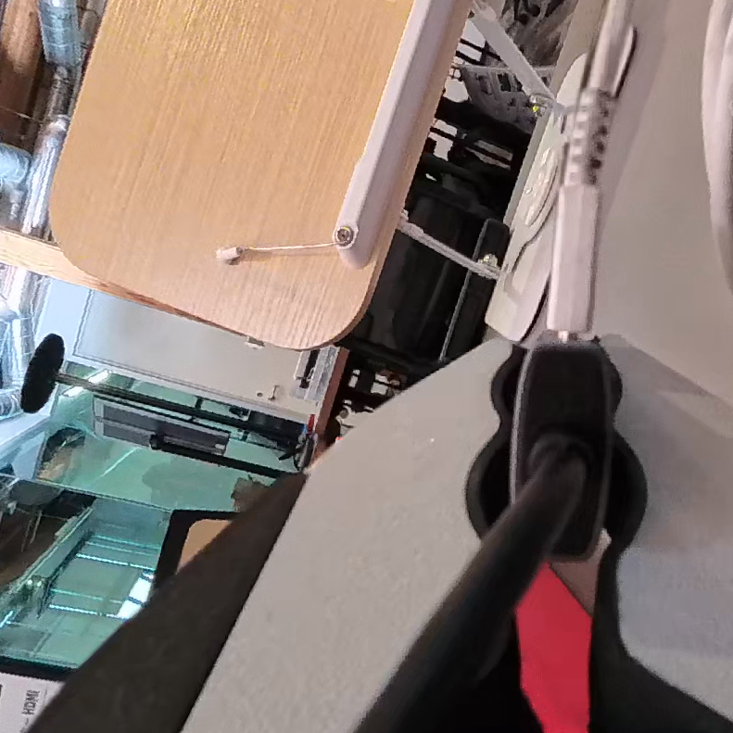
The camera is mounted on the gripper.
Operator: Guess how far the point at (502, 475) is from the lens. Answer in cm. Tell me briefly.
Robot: Around 9.9 cm.
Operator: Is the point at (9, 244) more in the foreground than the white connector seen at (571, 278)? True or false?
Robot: false
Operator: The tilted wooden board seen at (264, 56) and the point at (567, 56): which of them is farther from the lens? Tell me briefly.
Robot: I'd go with the point at (567, 56).
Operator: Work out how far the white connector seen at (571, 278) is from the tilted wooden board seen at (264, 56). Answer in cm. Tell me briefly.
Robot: I get 44.2 cm.
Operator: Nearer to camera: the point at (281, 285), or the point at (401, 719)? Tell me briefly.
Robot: Pretty sure it's the point at (401, 719).
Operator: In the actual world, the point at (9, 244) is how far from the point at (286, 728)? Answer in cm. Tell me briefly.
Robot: Close to 549.7 cm.
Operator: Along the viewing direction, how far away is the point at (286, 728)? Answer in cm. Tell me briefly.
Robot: Maybe 6.8 cm.
